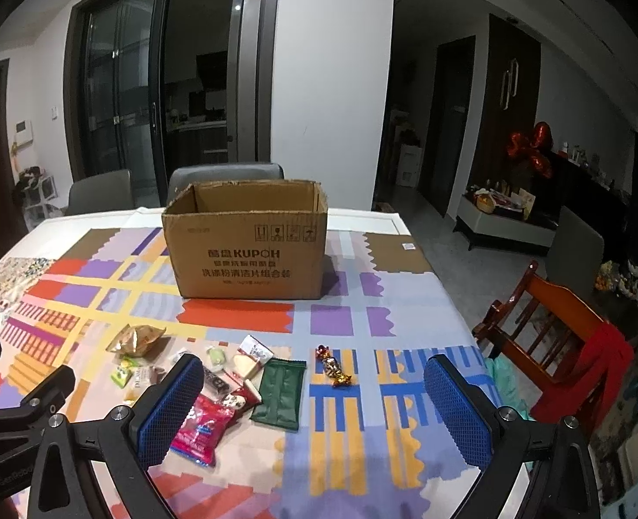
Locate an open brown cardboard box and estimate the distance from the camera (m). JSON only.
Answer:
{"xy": [247, 244], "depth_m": 0.360}

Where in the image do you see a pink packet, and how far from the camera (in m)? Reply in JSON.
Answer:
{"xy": [202, 425], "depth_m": 0.218}

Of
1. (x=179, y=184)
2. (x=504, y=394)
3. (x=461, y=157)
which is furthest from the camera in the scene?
(x=461, y=157)

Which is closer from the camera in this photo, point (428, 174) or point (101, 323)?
point (101, 323)

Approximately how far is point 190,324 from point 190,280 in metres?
0.070

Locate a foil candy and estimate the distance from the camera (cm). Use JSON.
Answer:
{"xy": [334, 370], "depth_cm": 30.9}

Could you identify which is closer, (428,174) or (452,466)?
(452,466)

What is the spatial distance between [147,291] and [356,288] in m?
0.382

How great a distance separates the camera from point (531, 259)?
7.157 feet

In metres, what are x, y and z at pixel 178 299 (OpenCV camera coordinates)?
(-0.238, 0.065, 0.406)

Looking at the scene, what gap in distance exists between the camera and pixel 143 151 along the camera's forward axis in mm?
1449

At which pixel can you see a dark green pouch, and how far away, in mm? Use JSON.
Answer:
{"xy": [280, 392], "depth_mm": 282}

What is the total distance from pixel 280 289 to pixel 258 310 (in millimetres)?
48

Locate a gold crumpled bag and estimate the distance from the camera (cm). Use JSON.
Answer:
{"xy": [137, 340], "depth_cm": 28.3}

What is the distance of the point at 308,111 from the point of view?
1.264 m

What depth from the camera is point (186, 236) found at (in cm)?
34.3

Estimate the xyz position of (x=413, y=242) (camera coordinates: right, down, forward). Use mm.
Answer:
(232, -44, 630)

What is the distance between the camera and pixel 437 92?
8.744 feet

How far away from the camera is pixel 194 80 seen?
9.279ft

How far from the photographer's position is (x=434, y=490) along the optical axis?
18.4cm

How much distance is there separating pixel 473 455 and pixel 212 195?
0.506 m

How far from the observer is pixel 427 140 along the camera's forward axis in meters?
3.023
